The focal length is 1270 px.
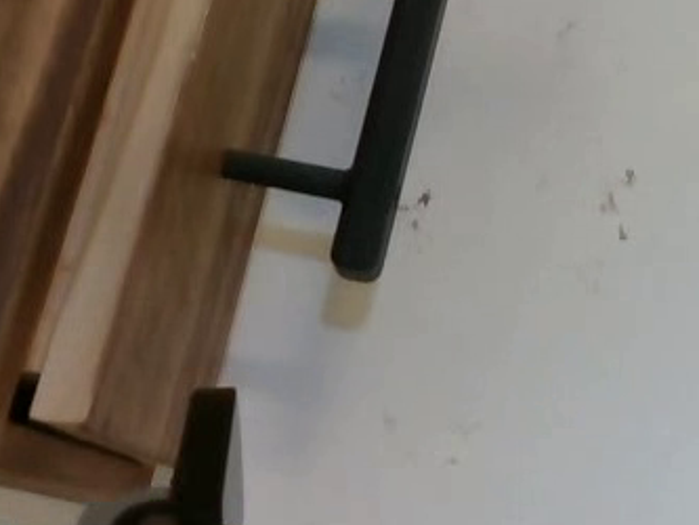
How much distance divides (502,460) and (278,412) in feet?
0.257

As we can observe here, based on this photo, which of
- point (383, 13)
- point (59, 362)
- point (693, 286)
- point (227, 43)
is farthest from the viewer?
point (383, 13)

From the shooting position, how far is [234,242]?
435mm

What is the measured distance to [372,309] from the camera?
17.65 inches

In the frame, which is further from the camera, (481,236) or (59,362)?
(481,236)

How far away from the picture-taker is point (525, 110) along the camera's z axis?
45.7 centimetres

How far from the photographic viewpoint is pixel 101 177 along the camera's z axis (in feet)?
1.139

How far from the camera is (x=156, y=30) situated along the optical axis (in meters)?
0.355

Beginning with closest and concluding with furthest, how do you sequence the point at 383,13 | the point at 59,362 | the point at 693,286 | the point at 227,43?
the point at 59,362 < the point at 227,43 < the point at 693,286 < the point at 383,13

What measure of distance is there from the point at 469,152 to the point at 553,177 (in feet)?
0.102

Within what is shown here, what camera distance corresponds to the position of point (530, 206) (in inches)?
17.62

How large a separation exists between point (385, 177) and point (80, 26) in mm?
103

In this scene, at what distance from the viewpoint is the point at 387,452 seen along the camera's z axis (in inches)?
17.10

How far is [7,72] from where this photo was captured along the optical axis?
34.0 cm

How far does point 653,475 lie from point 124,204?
7.60 inches

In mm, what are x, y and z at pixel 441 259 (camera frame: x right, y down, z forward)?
(32, -1, 449)

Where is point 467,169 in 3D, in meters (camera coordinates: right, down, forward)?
(0.042, -0.034, 0.456)

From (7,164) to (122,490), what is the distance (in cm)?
13.9

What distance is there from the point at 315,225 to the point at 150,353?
10.8cm

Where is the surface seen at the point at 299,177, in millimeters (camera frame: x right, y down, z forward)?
(-16, -26, 392)

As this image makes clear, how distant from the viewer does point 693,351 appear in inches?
16.73

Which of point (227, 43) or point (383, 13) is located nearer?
point (227, 43)

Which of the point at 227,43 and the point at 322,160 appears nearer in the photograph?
the point at 227,43
